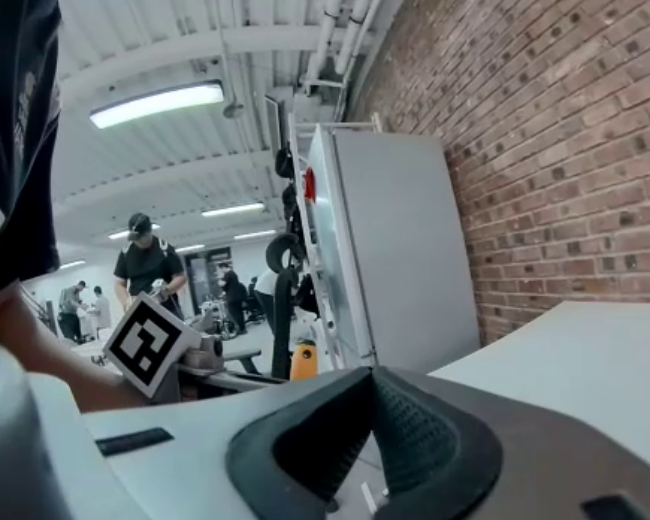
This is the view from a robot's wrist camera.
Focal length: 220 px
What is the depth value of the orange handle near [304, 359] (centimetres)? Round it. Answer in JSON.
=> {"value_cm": 21}
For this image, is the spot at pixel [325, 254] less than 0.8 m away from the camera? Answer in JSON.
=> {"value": false}
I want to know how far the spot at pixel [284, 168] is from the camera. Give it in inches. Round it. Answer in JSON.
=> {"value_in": 52}
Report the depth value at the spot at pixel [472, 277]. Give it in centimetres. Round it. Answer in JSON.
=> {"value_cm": 90}
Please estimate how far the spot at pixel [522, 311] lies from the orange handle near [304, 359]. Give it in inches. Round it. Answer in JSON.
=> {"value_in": 35}
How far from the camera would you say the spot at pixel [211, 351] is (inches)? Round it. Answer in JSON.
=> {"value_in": 8}
